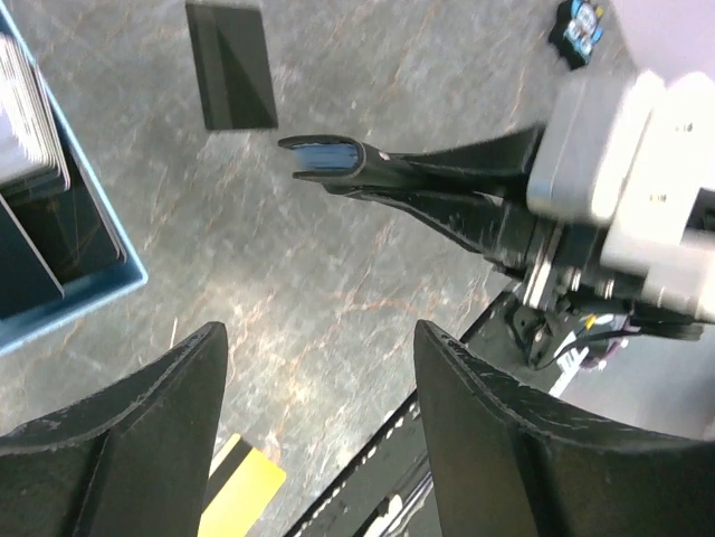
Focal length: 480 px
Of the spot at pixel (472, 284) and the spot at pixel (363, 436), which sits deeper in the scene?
the spot at pixel (472, 284)
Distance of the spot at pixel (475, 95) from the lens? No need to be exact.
45 cm
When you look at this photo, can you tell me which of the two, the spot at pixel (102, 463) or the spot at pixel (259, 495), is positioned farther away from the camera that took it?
the spot at pixel (259, 495)
